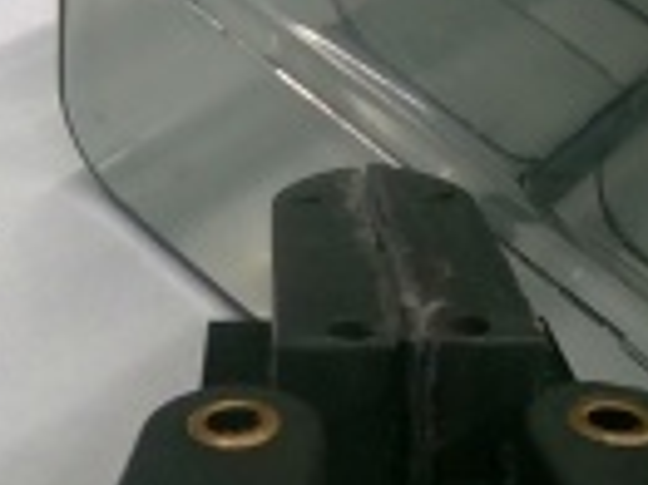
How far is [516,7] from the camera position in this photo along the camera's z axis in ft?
0.720

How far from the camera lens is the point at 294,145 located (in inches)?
5.23

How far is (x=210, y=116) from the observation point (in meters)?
0.139

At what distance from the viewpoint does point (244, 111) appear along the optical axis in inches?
5.30

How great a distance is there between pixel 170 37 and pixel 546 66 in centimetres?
9.7

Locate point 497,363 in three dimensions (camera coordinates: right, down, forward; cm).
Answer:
(1.3, 0.9, 8.1)

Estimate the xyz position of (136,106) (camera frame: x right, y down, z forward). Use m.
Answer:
(-0.025, -0.018, 0.147)

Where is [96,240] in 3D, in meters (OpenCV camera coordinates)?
(-0.034, 0.000, 0.160)

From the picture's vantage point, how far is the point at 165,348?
0.493ft

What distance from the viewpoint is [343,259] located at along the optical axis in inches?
3.69

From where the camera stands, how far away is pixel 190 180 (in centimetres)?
15.0

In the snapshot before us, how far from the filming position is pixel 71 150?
0.170m

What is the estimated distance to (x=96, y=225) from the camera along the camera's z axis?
0.530 feet
